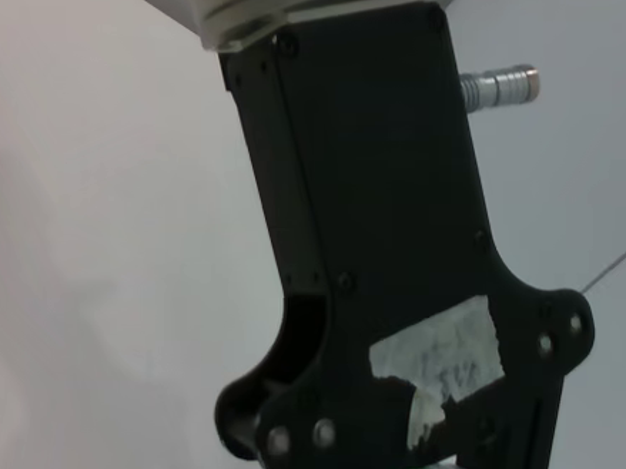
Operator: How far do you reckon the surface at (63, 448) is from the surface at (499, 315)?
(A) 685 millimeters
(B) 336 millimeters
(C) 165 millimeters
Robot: C
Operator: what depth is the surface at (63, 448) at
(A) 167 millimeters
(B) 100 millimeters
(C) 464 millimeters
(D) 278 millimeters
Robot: D
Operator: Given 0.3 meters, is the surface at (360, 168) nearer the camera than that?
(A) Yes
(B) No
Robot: A
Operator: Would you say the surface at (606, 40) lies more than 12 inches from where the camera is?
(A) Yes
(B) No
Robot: A
